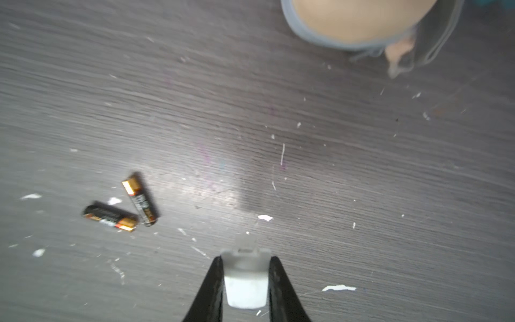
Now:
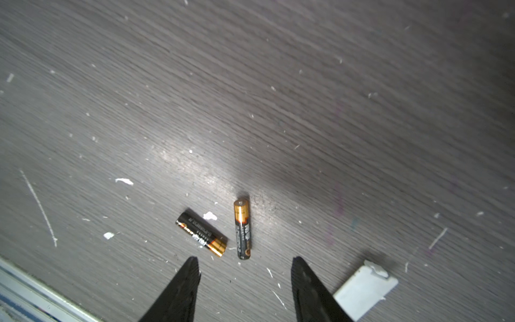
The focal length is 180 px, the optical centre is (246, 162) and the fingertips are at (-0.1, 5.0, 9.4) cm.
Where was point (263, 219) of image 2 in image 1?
[155, 187]
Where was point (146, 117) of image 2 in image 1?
[25, 133]
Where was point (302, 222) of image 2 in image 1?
[185, 178]
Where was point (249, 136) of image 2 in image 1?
[114, 122]
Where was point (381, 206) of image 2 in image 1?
[233, 143]
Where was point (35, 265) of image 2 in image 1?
out of view
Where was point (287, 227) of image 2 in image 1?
[177, 187]
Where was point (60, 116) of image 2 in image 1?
out of view
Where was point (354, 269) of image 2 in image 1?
[240, 202]
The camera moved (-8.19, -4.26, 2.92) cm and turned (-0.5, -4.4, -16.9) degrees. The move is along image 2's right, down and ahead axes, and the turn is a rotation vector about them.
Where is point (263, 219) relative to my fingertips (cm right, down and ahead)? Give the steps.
Match in image 1: (155, 187)
Lens distortion: small
Corrected for the turn = (155, 187) rotated by (0.5, 4.4, 16.9) degrees = (169, 160)
Parallax in x = 169 - 263 = -94 px
Pixels from centre = 169 - 246 = -77 px
Depth = (focal length * move right - pixels from centre * move ahead) / parallax = (180 * (-8.19) - (-77) * 2.92) / (-94) = (-1474.2 - (-224.84)) / (-94) = -1249.36 / (-94) = 13.3 cm
Right of the camera ~ 1.2 cm
Down from the camera ~ 3.9 cm
From the fingertips = (right, down, depth) - fingertips = (1.2, 3.9, 13.3) - (-0.1, 5.0, 9.4) = (1.3, -1.1, 3.9) cm
Between the fingers? no
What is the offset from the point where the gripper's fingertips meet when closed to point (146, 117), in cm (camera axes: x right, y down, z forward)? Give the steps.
Match in image 1: (25, 133)
Lens distortion: small
Corrected for the turn = (25, 133) rotated by (0.5, 4.4, 16.9) degrees = (72, 78)
Parallax in x = 72 - 146 = -74 px
Pixels from centre = 72 - 246 = -174 px
Depth = (focal length * move right - pixels from centre * move ahead) / parallax = (180 * (-8.19) - (-174) * 2.92) / (-74) = (-1474.2 - (-508.08)) / (-74) = -966.12 / (-74) = 13.1 cm
Right of the camera ~ -7.3 cm
Down from the camera ~ -3.1 cm
From the fingertips = (right, down, depth) - fingertips = (-7.3, -3.1, 13.1) - (-0.1, 5.0, 9.4) = (-7.2, -8.1, 3.7) cm
Between the fingers? no
